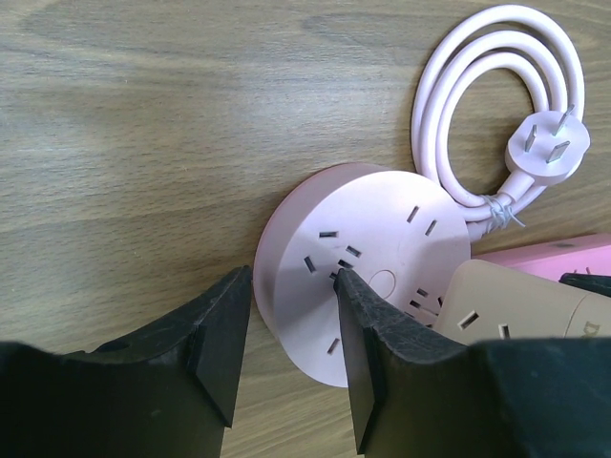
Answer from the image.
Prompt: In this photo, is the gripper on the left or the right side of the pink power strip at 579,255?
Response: left

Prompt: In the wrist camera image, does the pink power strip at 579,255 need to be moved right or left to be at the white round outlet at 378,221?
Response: left

